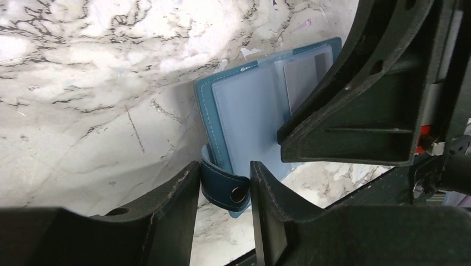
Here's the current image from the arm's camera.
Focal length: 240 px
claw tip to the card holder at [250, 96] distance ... 5.6 cm
